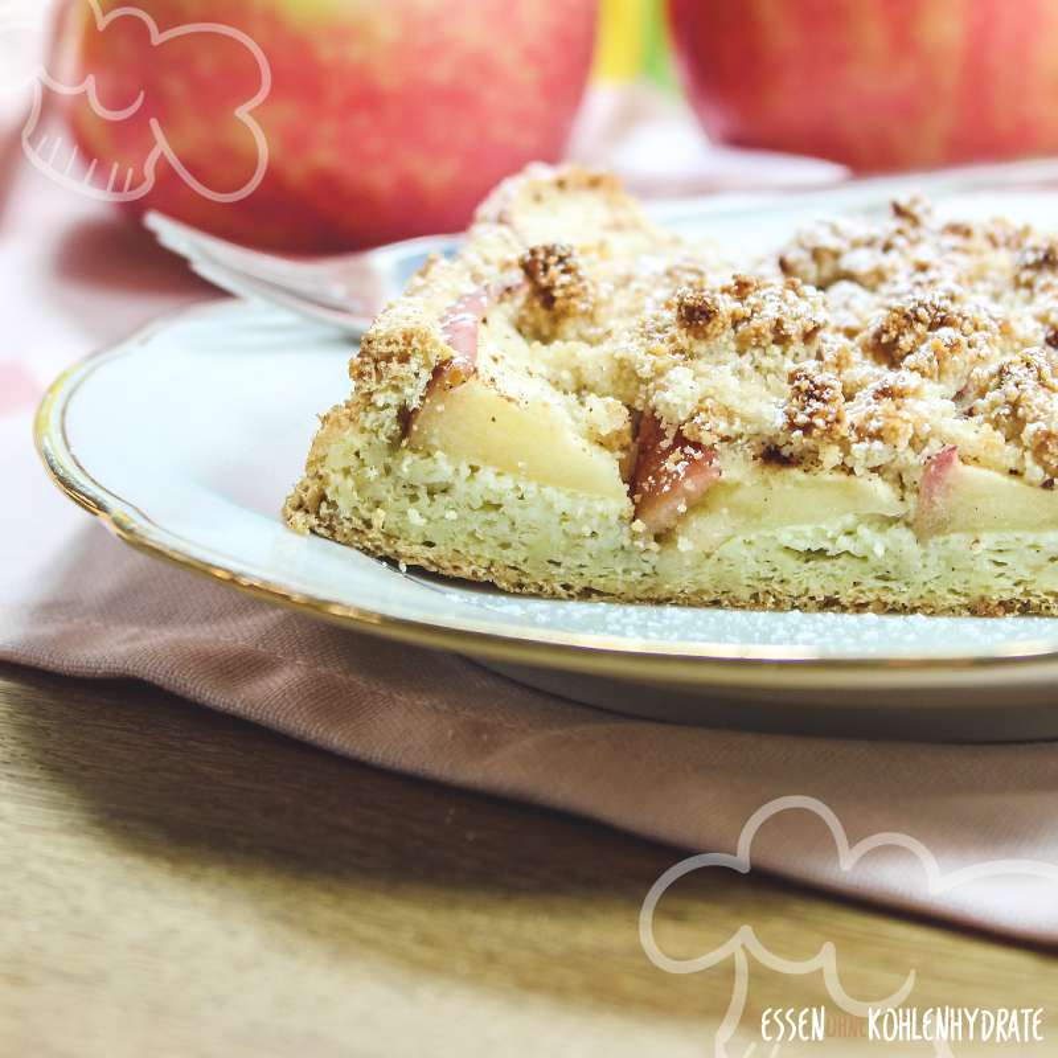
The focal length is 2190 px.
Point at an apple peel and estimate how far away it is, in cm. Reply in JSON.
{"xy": [669, 475], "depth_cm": 24.7}
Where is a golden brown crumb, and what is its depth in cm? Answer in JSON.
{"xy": [553, 291], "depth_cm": 26.5}
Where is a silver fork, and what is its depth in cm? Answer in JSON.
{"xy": [304, 275], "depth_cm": 32.1}
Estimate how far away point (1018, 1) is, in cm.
37.1
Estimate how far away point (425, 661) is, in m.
0.249
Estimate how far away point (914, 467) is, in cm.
24.7
